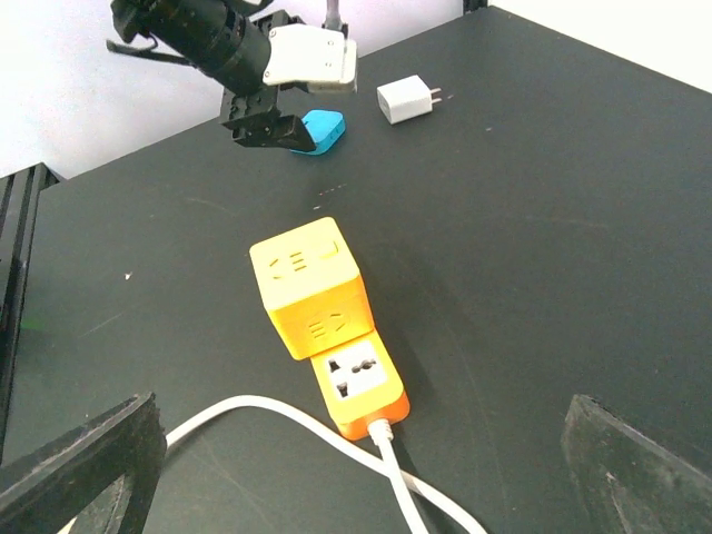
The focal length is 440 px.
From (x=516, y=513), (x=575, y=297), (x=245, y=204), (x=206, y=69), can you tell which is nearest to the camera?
(x=516, y=513)

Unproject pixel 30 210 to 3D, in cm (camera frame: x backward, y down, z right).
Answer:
(-55.1, -7.4, -41.1)

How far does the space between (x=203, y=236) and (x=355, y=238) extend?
16.4 cm

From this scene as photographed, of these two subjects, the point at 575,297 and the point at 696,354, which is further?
the point at 575,297

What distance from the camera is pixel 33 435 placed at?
33.5 cm

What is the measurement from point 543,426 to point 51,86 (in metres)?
0.699

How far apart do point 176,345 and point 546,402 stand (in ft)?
0.936

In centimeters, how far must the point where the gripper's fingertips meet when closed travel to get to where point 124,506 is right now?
4.9

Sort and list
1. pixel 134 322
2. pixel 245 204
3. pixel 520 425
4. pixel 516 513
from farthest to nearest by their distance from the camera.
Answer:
pixel 245 204 → pixel 134 322 → pixel 520 425 → pixel 516 513

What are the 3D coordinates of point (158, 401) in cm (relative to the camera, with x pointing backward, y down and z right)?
(-33.2, 10.2, -14.8)

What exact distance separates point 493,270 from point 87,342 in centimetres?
35.8

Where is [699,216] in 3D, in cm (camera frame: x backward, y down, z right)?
(-33.9, -4.1, 27.4)

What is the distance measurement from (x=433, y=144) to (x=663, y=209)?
0.222 m

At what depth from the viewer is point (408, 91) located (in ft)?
1.633

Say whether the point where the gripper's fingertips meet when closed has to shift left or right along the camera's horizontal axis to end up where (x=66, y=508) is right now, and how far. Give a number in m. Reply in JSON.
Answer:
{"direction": "left", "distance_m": 0.046}

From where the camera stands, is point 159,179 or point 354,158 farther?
point 159,179

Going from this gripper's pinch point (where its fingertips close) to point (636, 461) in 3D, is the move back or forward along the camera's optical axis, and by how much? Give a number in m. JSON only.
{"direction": "back", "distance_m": 0.025}

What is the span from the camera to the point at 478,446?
26.4 cm

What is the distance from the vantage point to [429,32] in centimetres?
65.4

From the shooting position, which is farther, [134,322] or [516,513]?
[134,322]

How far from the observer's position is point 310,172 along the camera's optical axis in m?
0.482

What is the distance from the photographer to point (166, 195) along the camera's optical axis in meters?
0.513

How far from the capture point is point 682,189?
360mm

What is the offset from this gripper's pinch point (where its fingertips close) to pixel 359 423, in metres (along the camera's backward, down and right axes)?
(-0.172, 0.062, 0.002)

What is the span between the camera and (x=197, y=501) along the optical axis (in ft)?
0.909

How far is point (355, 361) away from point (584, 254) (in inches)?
7.92

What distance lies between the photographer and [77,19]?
545 mm
